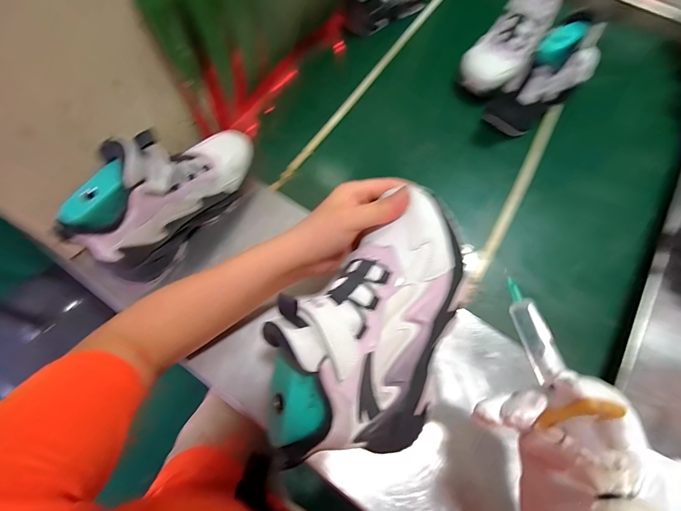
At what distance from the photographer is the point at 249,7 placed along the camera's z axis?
1.461ft

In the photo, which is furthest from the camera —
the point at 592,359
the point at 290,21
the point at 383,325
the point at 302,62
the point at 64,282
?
the point at 64,282

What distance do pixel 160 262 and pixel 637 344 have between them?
575mm

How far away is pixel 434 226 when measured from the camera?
11.67 inches

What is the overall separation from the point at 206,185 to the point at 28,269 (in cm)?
97.0

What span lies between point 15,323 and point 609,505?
150.5 centimetres

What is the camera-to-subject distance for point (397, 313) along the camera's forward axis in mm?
287

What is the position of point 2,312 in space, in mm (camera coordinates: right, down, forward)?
(-1029, 173, 1064)

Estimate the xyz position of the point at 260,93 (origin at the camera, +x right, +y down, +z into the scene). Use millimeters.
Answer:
(-131, -266, 575)

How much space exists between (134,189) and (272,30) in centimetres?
32.2

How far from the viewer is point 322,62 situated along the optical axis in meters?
0.685

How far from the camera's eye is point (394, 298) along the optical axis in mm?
288

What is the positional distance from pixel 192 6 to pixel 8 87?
19.9 centimetres

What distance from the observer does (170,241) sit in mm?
412

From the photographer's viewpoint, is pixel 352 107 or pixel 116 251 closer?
pixel 116 251

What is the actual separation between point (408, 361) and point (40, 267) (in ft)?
3.969

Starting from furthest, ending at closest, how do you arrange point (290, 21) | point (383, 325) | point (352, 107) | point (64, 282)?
1. point (64, 282)
2. point (352, 107)
3. point (290, 21)
4. point (383, 325)

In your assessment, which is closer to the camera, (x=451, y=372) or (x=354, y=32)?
(x=451, y=372)

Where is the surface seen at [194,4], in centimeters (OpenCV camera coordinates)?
(-15.7, -26.9, 37.6)

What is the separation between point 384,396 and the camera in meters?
0.284

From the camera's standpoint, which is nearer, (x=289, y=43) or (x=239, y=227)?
(x=239, y=227)

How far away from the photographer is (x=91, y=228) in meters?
0.337

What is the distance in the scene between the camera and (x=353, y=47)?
0.695 m
